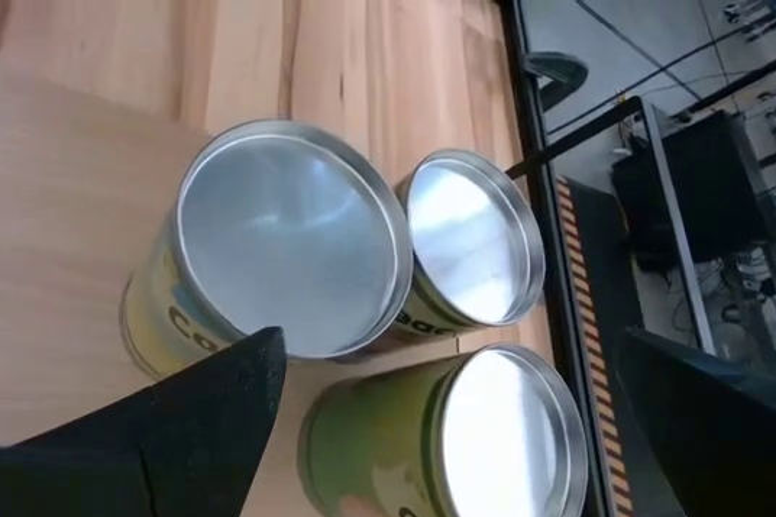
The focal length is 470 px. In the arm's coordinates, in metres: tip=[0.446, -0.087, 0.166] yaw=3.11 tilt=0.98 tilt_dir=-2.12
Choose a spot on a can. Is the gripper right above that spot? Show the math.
Can: pixel (440, 440)
Where the gripper would land: (383, 368)
Offset right in the image ≈ 0.021 m
Offset up in the image ≈ -0.018 m
Image right, in the arm's axes = (cos(yaw), sin(yaw)) = (cos(3.11), sin(3.11)) = (-1.000, 0.032)
Image up, in the arm's axes = (-sin(yaw), cos(yaw)) = (-0.032, -1.000)
Move = offset right · image right + offset up · image up = 0.021 · (-1.000, 0.032) + (-0.018) · (-0.032, -1.000) = (-0.020, 0.019) m
New position = tip + move = (0.446, -0.087) + (-0.020, 0.019) = (0.426, -0.068) m
Distance to move = √((-0.020)² + 0.019²) = 0.028 m
Lined up (within 0.02 m)? 0.028 ≥ 0.02, so no
